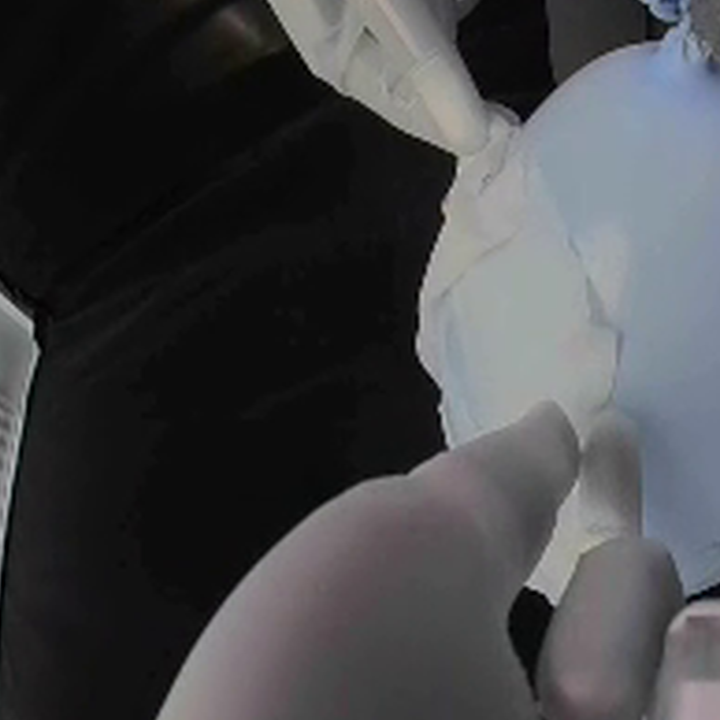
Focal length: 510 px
- Estimate the true distance between pixel 168,220 and pixel 139,606. Use meters. Digits only.
= 0.724
- If I'm looking through this camera, how far away is pixel 168,220, in meters? Digits only.
= 1.256
- I need to know: is pixel 168,543 nearer the camera than pixel 76,484 is? (yes/no)
= Yes.
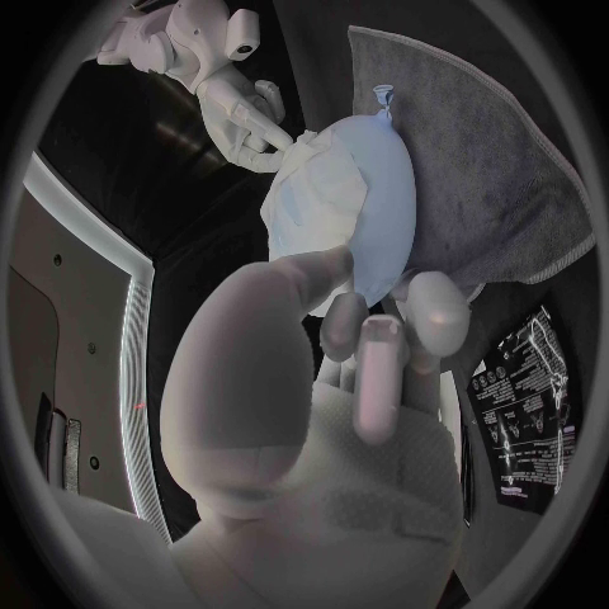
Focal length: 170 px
- Estimate the true distance between pixel 220,241 and pixel 170,311. Use meters. Digits only.
= 0.513
- If I'm looking through this camera, how far away is pixel 429,255, in meters? Digits only.
= 0.174
- I need to know: is pixel 198,261 nearer the camera than pixel 459,273 is? (yes/no)
= No.
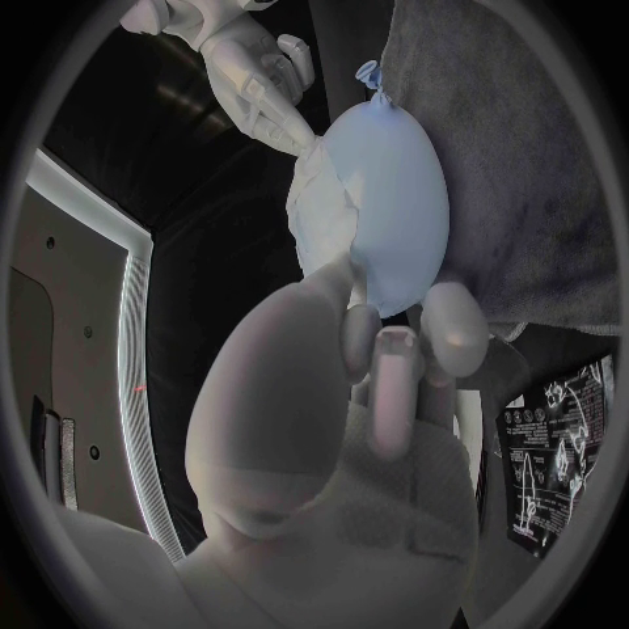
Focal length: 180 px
- Estimate the true distance between pixel 241,215 and pixel 171,270. Use meters. Digits only.
= 0.576
- If I'm looking through this camera, how far away is pixel 171,270, in meters? Digits only.
= 0.893
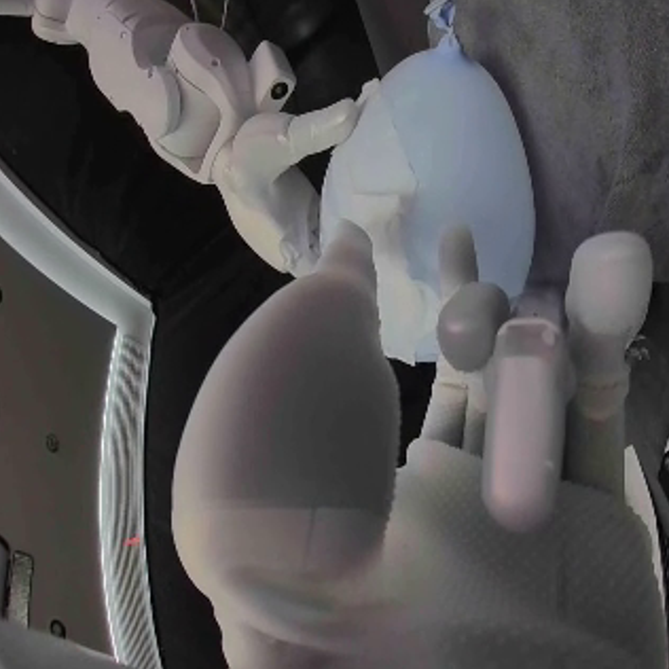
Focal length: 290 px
- Estimate the true distance between pixel 185,341 and pixel 593,102. Use meters. Digits only.
= 1.385
- If I'm looking through this camera, how far away is pixel 445,123, in meters? Digits only.
= 0.121
